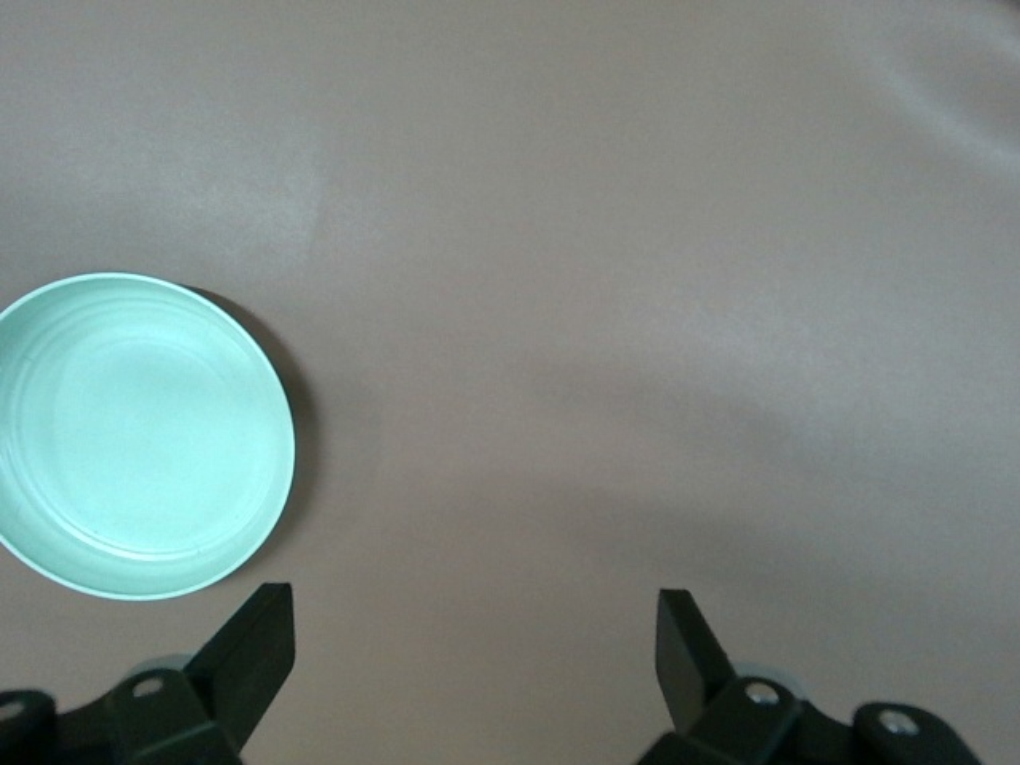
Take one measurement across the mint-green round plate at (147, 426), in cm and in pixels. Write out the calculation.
Physical span ~ 19.6 cm
Opposite edges: (147, 278), (147, 598)
Apparent span = 598 - 278 = 320 px
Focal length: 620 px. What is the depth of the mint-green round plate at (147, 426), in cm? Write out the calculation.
Depth = focal length * physical span / apparent span = 620 * 19.6 / 320 = 38.0 cm
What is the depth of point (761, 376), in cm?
40.0
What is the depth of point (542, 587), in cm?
41.4
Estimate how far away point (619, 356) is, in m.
0.394
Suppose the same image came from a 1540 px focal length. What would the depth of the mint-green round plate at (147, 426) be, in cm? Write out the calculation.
Depth = focal length * physical span / apparent span = 1540 * 19.6 / 320 = 94.3 cm
